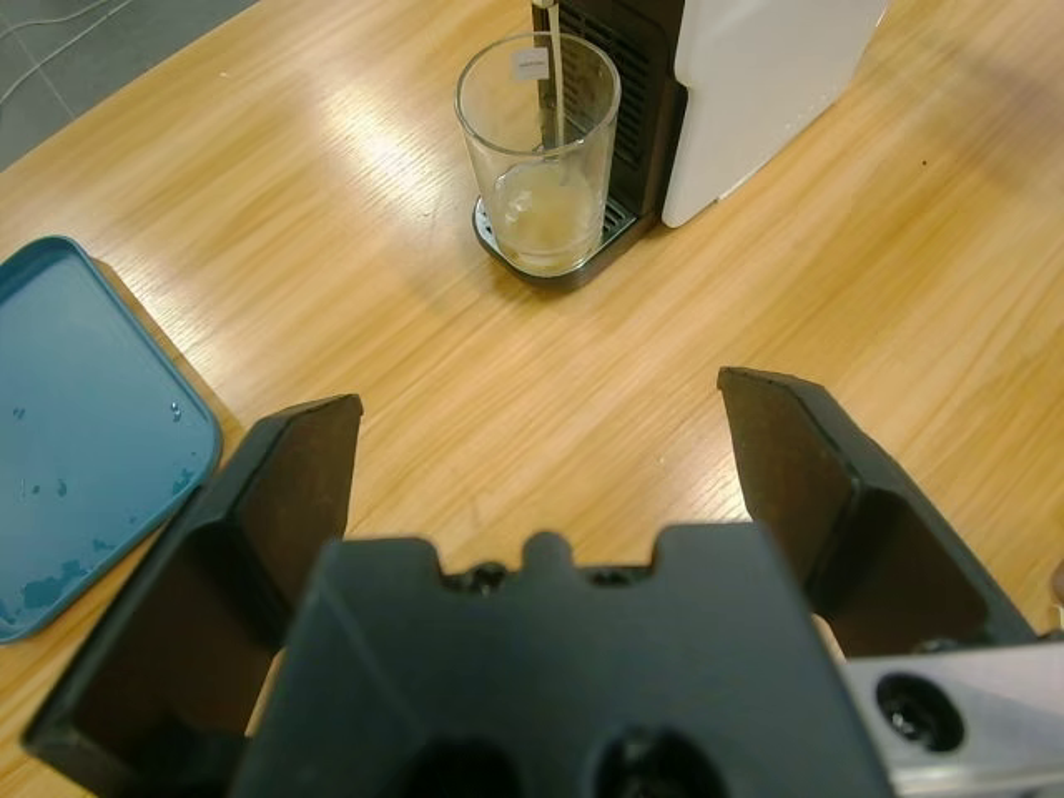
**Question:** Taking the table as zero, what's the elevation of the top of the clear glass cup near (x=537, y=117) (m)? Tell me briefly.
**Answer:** Its top is 0.106 metres up.

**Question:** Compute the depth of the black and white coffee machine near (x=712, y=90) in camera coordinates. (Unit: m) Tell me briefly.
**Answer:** It's roughly 0.222 metres from the lens.

